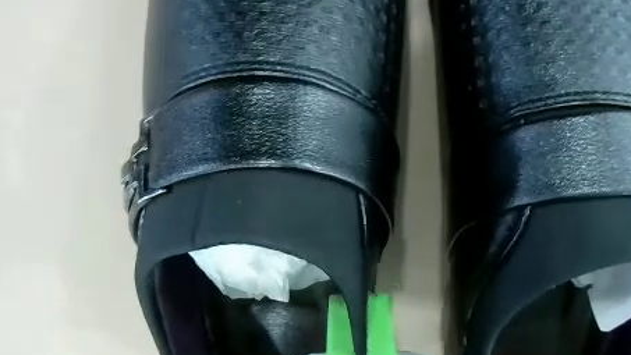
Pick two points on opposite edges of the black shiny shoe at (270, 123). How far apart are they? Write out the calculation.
Real size: about 6.6 cm
Edges: (144, 118), (395, 128)
Size in the image = sqrt((395 - 144)^2 + (128 - 118)^2) = 251 px
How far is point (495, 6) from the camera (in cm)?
13.2
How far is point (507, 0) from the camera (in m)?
0.130
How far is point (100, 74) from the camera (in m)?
0.183
